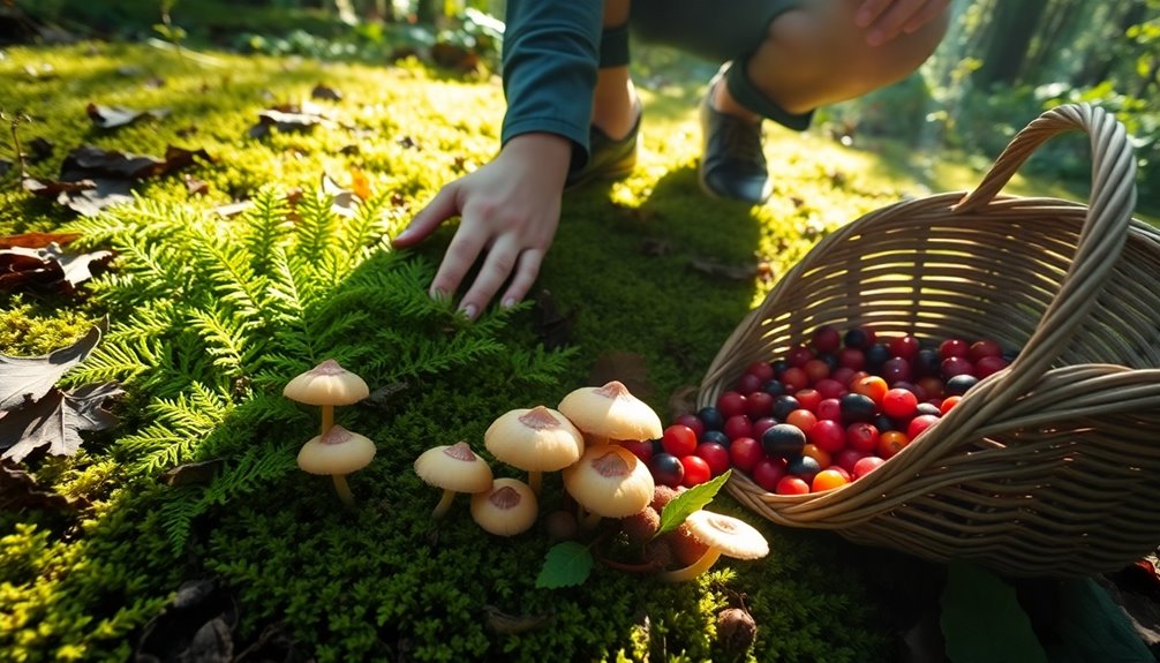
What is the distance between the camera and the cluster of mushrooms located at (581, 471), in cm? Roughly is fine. It's 45 cm away.
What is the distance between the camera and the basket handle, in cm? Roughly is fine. It's 42 cm away.
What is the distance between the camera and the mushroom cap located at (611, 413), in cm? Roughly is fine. It's 45 cm away.
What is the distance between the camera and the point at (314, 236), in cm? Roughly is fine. It's 67 cm away.
